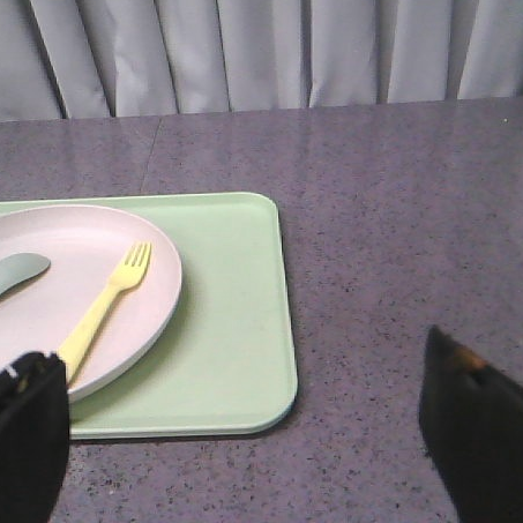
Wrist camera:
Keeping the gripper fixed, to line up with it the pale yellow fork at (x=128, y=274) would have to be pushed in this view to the right.
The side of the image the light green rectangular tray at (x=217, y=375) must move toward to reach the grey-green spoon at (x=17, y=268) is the left.
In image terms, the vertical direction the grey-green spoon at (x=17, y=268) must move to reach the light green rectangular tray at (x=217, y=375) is down.
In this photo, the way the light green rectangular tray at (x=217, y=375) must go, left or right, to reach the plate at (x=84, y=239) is left.
